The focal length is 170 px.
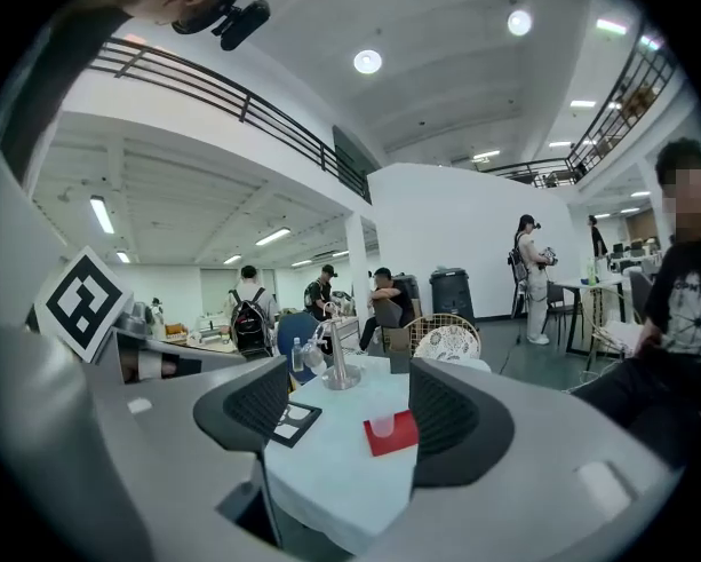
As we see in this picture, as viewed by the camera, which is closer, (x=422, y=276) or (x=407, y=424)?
(x=407, y=424)

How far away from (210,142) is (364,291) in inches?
110.46

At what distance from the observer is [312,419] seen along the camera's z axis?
0.398 m

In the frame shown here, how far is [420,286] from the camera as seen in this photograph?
124.64 inches

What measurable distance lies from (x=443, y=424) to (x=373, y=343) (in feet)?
9.113

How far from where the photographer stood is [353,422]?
380 millimetres

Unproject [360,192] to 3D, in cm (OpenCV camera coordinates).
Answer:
(25.2, -213.8, 391.1)

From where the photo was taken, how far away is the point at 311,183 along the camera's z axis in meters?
2.120

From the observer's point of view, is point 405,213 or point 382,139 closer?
point 405,213

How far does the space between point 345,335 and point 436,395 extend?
96.49 inches

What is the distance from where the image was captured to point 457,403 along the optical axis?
5.3cm

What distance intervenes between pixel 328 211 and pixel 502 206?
3.354 meters

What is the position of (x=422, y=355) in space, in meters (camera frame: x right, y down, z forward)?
(0.464, 0.482, 1.027)

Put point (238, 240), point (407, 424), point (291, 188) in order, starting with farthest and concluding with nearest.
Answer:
point (238, 240)
point (291, 188)
point (407, 424)

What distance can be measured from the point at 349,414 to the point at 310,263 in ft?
18.810

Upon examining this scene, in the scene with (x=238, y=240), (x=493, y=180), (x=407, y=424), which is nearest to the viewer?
(x=407, y=424)

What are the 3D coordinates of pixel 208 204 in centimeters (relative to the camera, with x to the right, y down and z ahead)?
(-232.6, -124.2, 221.4)

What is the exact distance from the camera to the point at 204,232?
3.130m

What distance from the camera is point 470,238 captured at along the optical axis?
268.6 cm

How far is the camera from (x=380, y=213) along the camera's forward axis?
3632 millimetres

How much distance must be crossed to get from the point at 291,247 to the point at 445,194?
442.3 cm

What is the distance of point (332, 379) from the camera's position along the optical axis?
59.1 centimetres

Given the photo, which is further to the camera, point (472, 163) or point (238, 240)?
point (472, 163)
